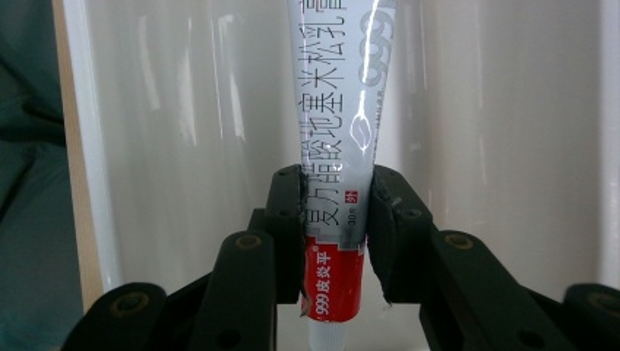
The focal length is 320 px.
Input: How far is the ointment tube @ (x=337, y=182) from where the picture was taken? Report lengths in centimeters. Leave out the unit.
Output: 9.2
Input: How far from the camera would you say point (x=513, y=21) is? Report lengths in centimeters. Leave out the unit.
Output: 22.7
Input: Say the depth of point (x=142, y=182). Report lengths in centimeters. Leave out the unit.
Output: 22.7
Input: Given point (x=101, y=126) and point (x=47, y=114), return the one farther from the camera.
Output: point (x=47, y=114)
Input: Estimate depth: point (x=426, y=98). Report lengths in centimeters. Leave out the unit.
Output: 23.0
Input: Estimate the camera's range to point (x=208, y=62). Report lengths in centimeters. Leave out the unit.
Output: 22.2
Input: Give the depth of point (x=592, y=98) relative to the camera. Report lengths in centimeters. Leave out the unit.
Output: 23.3
